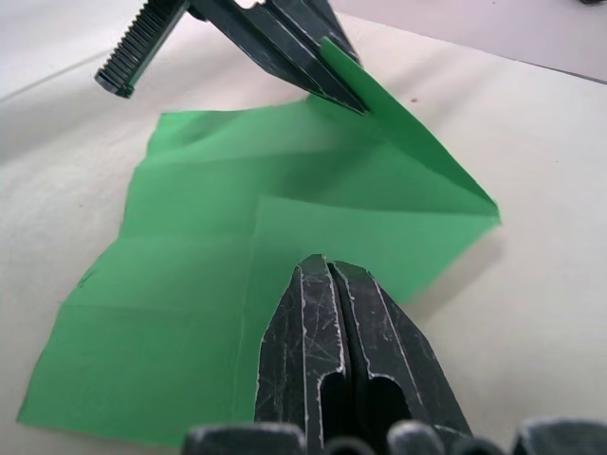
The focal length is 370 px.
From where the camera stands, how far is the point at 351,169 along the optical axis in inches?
5.61

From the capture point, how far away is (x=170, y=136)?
0.676 ft

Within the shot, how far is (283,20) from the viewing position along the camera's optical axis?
0.402 ft

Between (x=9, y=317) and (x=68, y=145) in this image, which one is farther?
(x=68, y=145)

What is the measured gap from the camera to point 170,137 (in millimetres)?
205

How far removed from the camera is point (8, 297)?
0.16m

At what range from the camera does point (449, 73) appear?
220mm

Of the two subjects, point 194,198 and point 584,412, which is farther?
point 194,198

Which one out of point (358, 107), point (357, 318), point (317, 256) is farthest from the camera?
point (358, 107)

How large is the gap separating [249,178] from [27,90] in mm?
234

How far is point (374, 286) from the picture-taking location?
76mm

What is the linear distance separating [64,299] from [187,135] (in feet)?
0.33

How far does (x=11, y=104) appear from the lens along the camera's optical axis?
263 millimetres

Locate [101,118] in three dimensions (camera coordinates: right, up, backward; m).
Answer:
(-0.130, 0.067, -0.235)

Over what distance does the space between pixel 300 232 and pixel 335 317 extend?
6.3cm

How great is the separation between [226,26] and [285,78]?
0.03m

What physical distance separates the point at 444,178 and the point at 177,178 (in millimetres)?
119

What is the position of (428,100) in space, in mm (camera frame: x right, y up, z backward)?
(69, 68, -204)

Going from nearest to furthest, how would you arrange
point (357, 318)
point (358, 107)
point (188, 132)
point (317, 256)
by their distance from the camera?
point (357, 318)
point (317, 256)
point (358, 107)
point (188, 132)

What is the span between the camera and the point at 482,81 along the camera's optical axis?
8.34 inches

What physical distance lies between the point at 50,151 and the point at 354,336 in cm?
23.6

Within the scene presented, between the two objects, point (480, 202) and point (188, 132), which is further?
point (188, 132)

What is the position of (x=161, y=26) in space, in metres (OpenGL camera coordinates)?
(-0.054, 0.075, -0.139)
